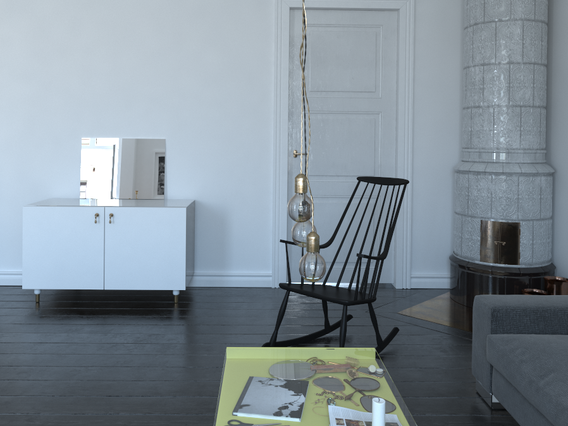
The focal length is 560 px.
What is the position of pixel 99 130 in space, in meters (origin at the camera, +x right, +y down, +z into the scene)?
(-1.54, -0.69, 4.57)

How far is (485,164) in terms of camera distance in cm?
416

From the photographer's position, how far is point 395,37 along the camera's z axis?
4.62 meters

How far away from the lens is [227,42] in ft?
14.8

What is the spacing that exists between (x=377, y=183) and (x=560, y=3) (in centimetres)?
203

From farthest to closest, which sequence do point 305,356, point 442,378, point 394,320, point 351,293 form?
point 305,356, point 394,320, point 351,293, point 442,378

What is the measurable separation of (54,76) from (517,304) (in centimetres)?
383

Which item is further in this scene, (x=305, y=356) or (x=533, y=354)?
(x=305, y=356)

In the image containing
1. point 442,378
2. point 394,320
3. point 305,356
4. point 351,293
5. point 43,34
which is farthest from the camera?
point 305,356

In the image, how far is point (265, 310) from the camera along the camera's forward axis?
417cm

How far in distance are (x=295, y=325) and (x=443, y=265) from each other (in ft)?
5.39

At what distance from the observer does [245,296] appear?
4.52 m

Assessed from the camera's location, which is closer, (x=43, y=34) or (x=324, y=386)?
(x=43, y=34)

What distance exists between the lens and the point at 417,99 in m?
4.65

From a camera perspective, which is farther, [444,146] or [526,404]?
[444,146]

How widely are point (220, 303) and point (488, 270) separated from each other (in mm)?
1990

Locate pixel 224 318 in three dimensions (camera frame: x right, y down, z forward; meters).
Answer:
(-0.41, 0.72, 3.95)

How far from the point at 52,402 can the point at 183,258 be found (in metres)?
1.61

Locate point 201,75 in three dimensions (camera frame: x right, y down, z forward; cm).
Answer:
(-69, -115, 455)

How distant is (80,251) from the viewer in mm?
4137

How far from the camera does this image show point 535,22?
399 cm

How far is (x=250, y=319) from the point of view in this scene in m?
3.95

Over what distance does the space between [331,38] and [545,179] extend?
2000 mm
